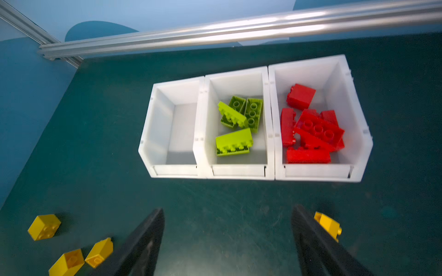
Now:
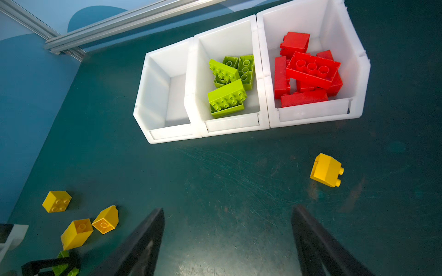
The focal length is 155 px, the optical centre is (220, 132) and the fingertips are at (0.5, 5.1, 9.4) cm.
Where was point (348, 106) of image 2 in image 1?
[349, 172]
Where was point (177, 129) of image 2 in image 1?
[182, 168]
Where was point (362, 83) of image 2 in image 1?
[364, 156]
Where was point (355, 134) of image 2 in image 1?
[352, 194]
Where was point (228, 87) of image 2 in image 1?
[236, 135]
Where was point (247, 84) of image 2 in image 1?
[254, 130]
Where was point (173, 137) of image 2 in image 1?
[177, 174]
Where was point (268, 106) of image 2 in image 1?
[276, 161]
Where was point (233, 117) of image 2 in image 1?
[240, 165]
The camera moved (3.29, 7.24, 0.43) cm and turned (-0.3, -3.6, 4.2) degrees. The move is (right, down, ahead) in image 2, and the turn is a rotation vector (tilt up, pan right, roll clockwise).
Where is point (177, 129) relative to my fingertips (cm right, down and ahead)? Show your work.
Same point in image 1: (182, 168)
Lens distortion: small, but non-square pixels can throw off triangulation
Estimated depth ≈ 29.2 cm
Right of the camera = (x - centre x) * depth / focal length = (177 - 220) * 29.2 / 155 = -8.1 cm
Down from the camera = (y - centre y) * depth / focal length = (129 - 132) * 29.2 / 155 = -0.6 cm
Offset = (right, down, depth) - fingertips = (-8.1, -0.6, 29.2) - (0.5, 5.1, 9.4) = (-8.6, -5.7, 19.8) cm
Would the fingertips close on that exact spot? no
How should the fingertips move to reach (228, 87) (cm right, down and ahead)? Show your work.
Same point in image 1: (236, 135)
Lens distortion: small, but non-square pixels can throw off triangulation
Estimated depth ≈ 26.7 cm
Right of the camera ≈ 1.4 cm
Down from the camera ≈ -7.2 cm
Offset = (right, down, depth) - fingertips = (1.4, -7.2, 26.7) - (0.5, 5.1, 9.4) = (0.9, -12.3, 17.3) cm
Would the fingertips close on that exact spot? no
